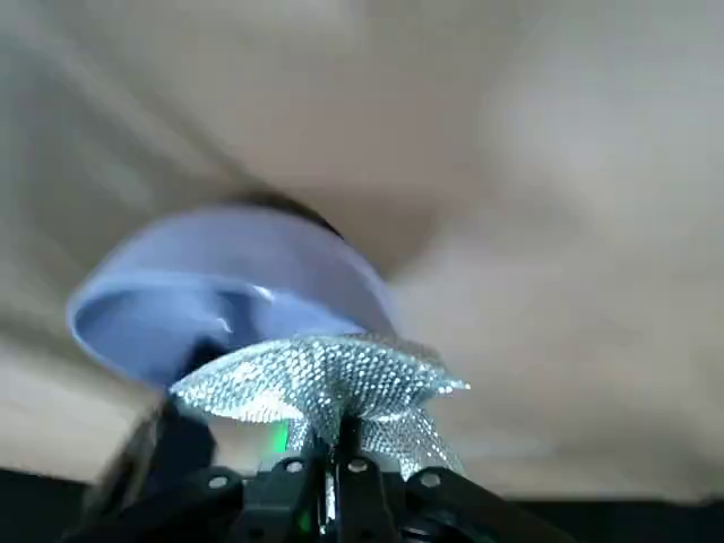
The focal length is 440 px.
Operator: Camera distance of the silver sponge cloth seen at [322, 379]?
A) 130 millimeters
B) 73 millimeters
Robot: A
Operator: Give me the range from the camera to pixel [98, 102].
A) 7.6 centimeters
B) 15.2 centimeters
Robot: B
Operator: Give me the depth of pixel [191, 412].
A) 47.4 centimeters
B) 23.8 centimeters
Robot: B
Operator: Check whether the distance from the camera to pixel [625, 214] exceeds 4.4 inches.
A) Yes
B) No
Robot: A
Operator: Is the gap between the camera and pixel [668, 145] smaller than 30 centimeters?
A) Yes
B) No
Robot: A
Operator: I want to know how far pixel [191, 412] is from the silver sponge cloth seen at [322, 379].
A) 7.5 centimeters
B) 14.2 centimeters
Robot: B
